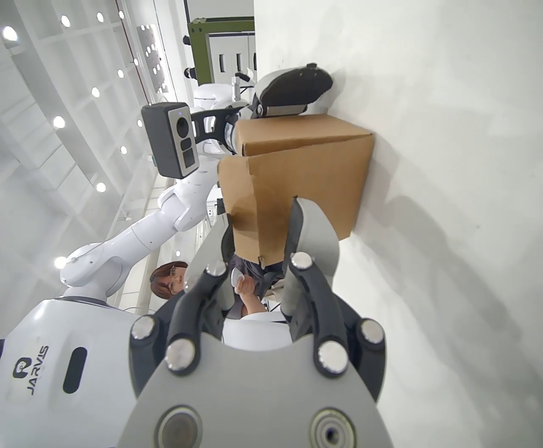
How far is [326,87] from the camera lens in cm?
15.6

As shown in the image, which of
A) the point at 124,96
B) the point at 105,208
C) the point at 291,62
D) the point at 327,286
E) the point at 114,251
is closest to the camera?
the point at 327,286

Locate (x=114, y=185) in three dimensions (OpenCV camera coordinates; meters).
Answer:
(-4.142, -0.801, 5.419)

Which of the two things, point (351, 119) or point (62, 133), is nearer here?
point (351, 119)

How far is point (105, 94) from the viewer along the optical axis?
5.238 m

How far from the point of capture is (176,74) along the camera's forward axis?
250.53 inches

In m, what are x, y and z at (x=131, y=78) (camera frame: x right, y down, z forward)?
(-4.285, -4.372, 6.146)

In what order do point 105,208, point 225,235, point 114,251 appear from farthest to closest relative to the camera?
1. point 105,208
2. point 114,251
3. point 225,235

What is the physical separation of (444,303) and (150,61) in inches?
346.05

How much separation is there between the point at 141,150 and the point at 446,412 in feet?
26.445

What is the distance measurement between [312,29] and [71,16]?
755.2cm

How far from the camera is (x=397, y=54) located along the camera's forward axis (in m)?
0.094

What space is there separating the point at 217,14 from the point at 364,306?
166.8 cm

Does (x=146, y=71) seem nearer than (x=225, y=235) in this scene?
No

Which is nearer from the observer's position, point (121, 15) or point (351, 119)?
point (351, 119)

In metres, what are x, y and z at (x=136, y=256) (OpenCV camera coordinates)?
(-0.337, 0.110, 0.518)

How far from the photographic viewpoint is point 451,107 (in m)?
0.073

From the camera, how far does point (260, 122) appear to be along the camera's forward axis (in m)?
0.152

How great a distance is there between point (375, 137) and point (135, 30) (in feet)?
29.182

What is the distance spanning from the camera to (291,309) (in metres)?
0.087

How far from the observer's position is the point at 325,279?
7.9 centimetres

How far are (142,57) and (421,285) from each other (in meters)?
8.851

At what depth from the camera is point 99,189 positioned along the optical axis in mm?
5067
